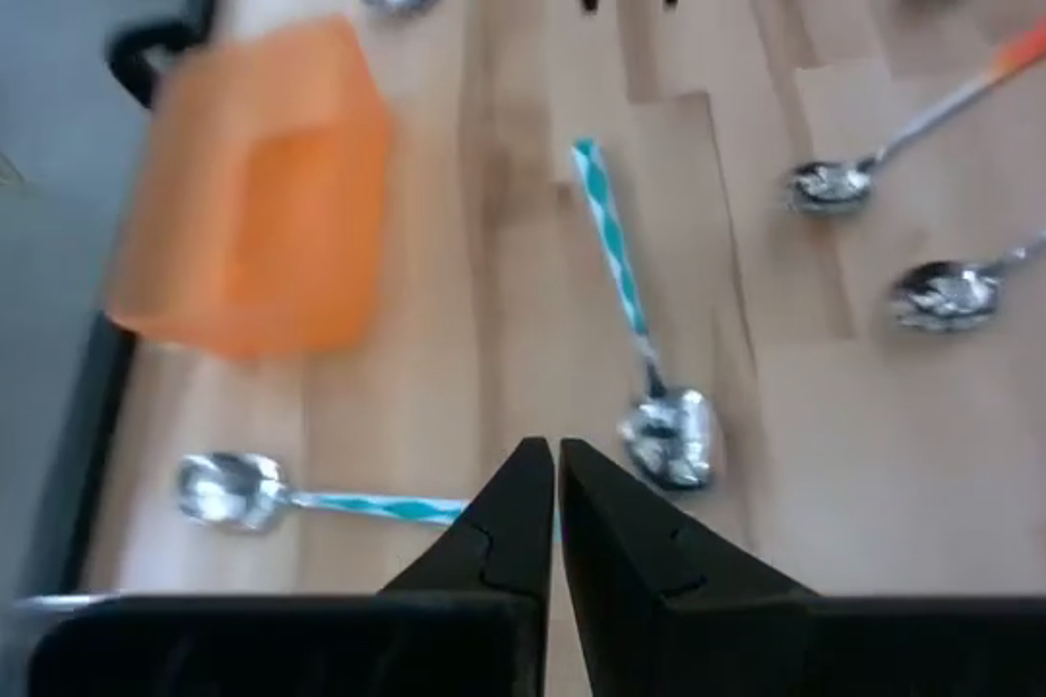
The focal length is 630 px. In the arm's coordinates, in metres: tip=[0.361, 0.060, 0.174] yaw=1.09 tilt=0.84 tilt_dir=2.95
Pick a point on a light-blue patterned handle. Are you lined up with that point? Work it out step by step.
Light-blue patterned handle: at (434, 512)
Where the gripper would land if lowered straight down: (654, 573)
Error right in the picture ≈ -0.094 m
Error up in the picture ≈ 0.029 m
Picture right, in the arm's axes = (cos(yaw), sin(yaw)) = (cos(1.09), sin(1.09)) = (0.462, 0.887)
Picture up, in the arm's axes = (-sin(yaw), cos(yaw)) = (-0.887, 0.462)
Move = error right · picture right + error up · picture up = -0.094 · (0.462, 0.887) + 0.029 · (-0.887, 0.462) = (-0.069, -0.070) m
New position = tip + move = (0.361, 0.060) + (-0.069, -0.070) = (0.292, -0.010) m
Distance to move = √((-0.069)² + (-0.070)²) = 0.098 m
Lined up (within 0.02 m)? 0.098 ≥ 0.02, so no
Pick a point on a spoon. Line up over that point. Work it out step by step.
Spoon: at (826, 184)
Where the gripper would land if lowered straight down: (654, 573)
Error right in the picture ≈ 0.097 m
Error up in the picture ≈ 0.164 m
Picture right, in the arm's axes = (cos(yaw), sin(yaw)) = (cos(1.09), sin(1.09)) = (0.462, 0.887)
Picture up, in the arm's axes = (-sin(yaw), cos(yaw)) = (-0.887, 0.462)
Move = error right · picture right + error up · picture up = 0.097 · (0.462, 0.887) + 0.164 · (-0.887, 0.462) = (-0.101, 0.162) m
New position = tip + move = (0.361, 0.060) + (-0.101, 0.162) = (0.260, 0.222) m
Distance to move = √((-0.101)² + 0.162²) = 0.191 m
Already lined up (within 0.02 m)? 0.191 ≥ 0.02, so no
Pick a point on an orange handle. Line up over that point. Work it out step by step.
Orange handle: at (1027, 49)
Where the gripper would land if lowered straight down: (654, 573)
Error right in the picture ≈ 0.200 m
Error up in the picture ≈ 0.228 m
Picture right, in the arm's axes = (cos(yaw), sin(yaw)) = (cos(1.09), sin(1.09)) = (0.462, 0.887)
Picture up, in the arm's axes = (-sin(yaw), cos(yaw)) = (-0.887, 0.462)
Move = error right · picture right + error up · picture up = 0.200 · (0.462, 0.887) + 0.228 · (-0.887, 0.462) = (-0.110, 0.283) m
New position = tip + move = (0.361, 0.060) + (-0.110, 0.283) = (0.251, 0.343) m
Distance to move = √((-0.110)² + 0.283²) = 0.304 m
Already lined up (within 0.02 m)? 0.304 ≥ 0.02, so no
